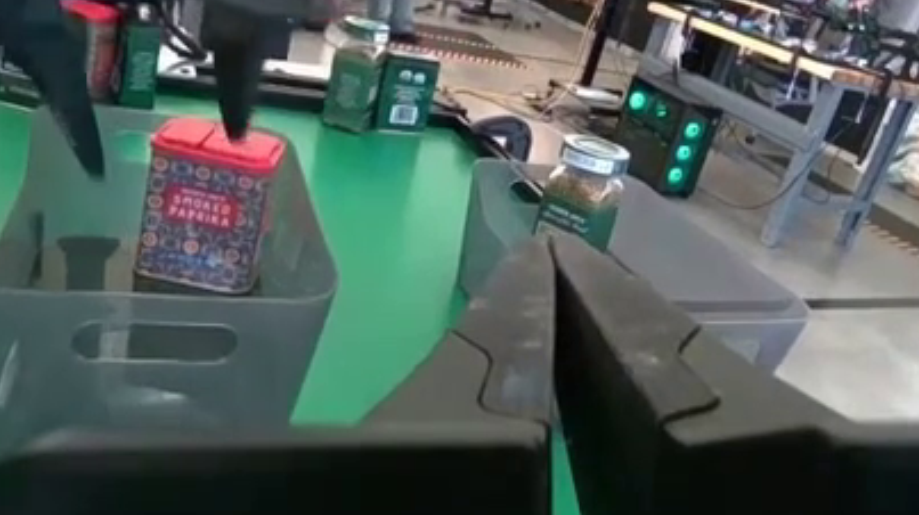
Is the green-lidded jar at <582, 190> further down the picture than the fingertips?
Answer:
no
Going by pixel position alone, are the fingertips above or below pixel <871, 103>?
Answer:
below
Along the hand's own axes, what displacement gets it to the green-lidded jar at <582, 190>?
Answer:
right: 6.5 centimetres, then down: 13.9 centimetres, then forward: 35.2 centimetres
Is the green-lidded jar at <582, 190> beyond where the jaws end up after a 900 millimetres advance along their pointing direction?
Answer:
no
